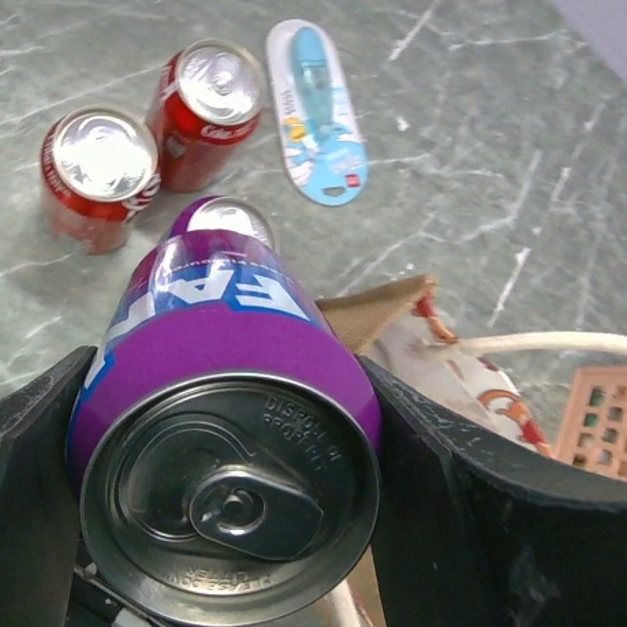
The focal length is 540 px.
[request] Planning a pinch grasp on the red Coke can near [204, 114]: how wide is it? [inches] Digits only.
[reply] 2.4
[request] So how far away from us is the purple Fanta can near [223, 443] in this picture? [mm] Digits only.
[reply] 98
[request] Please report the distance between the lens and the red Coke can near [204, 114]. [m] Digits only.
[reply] 0.305
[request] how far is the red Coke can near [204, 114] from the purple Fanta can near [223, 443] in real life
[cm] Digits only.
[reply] 24.7
